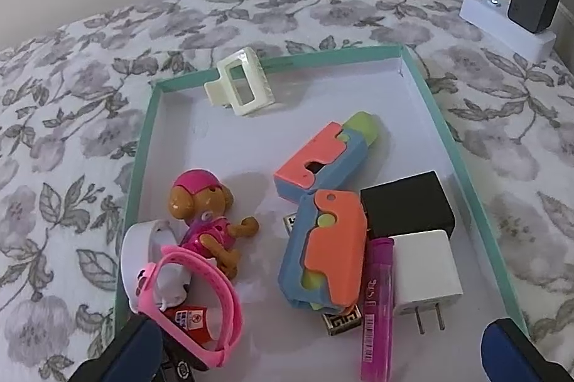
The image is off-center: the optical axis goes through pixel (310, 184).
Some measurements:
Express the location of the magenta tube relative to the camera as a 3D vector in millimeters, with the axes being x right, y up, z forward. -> (32, -56, 200)
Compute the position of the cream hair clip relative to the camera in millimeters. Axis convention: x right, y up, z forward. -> (-64, 98, 315)
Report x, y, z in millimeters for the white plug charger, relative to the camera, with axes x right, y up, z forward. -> (61, -41, 207)
